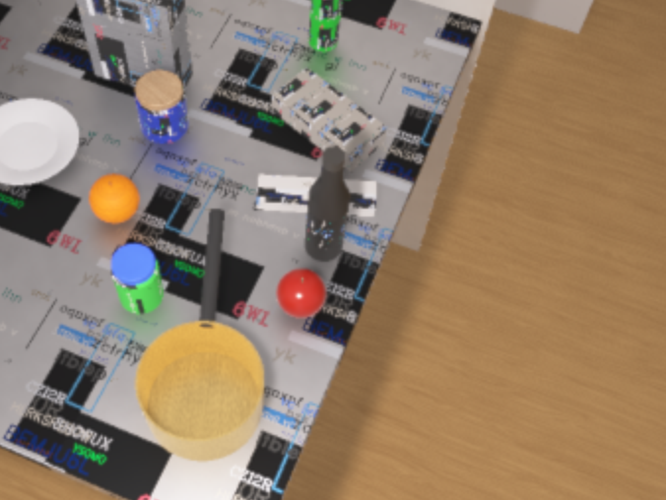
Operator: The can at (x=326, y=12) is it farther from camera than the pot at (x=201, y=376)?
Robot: Yes
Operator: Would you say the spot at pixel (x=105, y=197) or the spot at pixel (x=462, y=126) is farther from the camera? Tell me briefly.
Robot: The spot at pixel (x=462, y=126), I'd say.
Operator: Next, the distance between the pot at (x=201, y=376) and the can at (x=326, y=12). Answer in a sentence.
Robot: The distance is about 0.65 meters.
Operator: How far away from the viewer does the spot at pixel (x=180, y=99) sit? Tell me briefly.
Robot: 1.37 meters.
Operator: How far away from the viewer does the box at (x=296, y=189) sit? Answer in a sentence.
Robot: It's about 1.36 meters away.
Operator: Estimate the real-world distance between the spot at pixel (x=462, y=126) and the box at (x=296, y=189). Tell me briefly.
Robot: Roughly 1.29 meters.
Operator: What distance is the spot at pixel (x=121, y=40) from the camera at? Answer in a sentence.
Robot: It's 1.40 meters away.
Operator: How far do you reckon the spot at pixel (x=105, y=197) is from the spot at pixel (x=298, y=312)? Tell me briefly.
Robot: About 0.34 meters apart.
